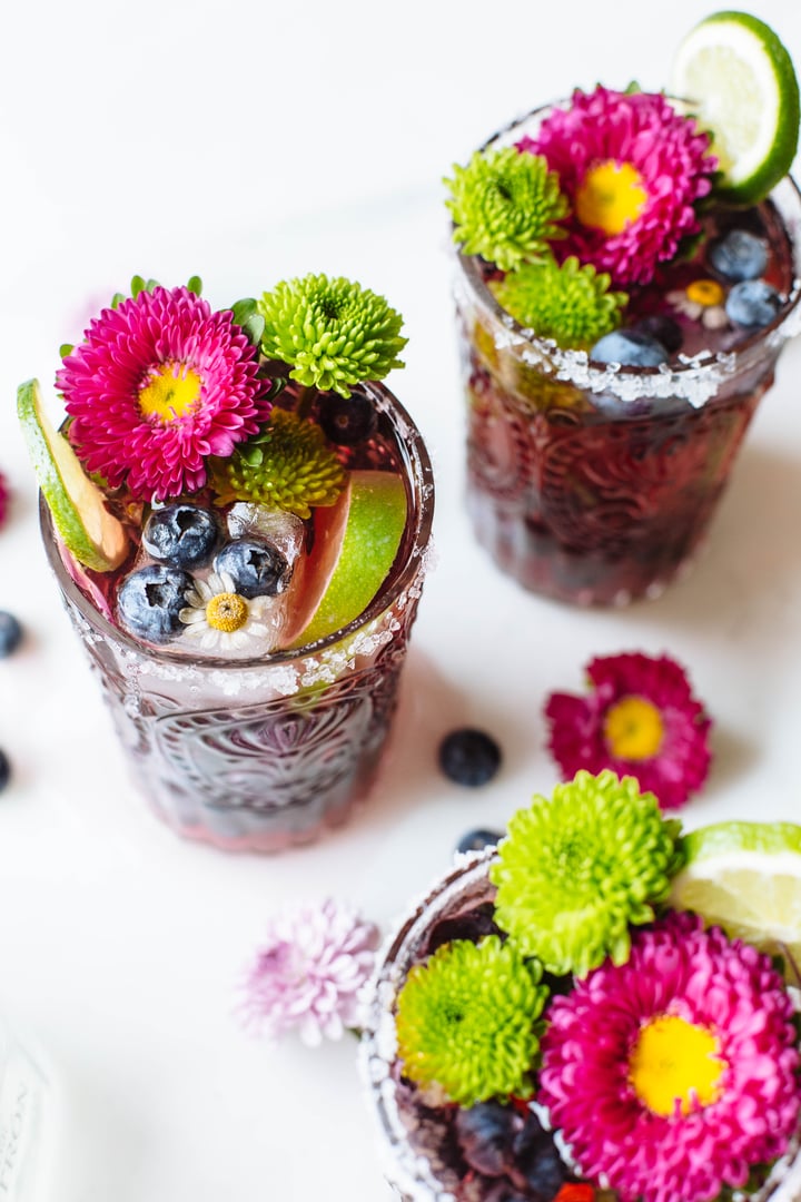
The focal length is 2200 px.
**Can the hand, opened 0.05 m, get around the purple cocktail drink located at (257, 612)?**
No.

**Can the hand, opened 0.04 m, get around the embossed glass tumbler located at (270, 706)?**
No.

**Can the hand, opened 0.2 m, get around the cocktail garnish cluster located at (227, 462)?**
Yes.

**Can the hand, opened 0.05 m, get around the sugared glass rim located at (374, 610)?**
No.

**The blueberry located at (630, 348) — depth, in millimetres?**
505 mm.

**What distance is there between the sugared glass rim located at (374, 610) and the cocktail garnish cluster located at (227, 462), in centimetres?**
4.4 cm.

